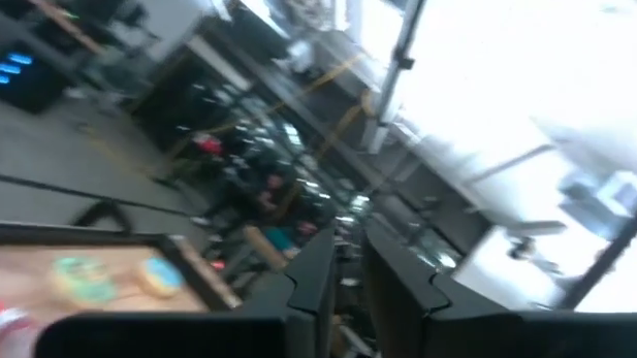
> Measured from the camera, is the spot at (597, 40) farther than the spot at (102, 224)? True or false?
True
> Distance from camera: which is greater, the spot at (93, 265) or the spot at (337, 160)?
As for the spot at (93, 265) and the spot at (337, 160), the farther away is the spot at (337, 160).
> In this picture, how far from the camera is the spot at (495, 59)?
Seen from the camera, the spot at (495, 59) lies at a depth of 2.47 m.
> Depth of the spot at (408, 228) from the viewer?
Along the camera's viewing axis, the spot at (408, 228) is 3.84 m out.
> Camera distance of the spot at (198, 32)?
The distance from the camera to the spot at (198, 32) is 4.74 m.
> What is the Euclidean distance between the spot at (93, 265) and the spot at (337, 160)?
Between the spot at (93, 265) and the spot at (337, 160), the distance is 3.93 m.
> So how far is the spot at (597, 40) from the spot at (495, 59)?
The spot at (495, 59) lies at a distance from the spot at (597, 40) of about 0.63 m.
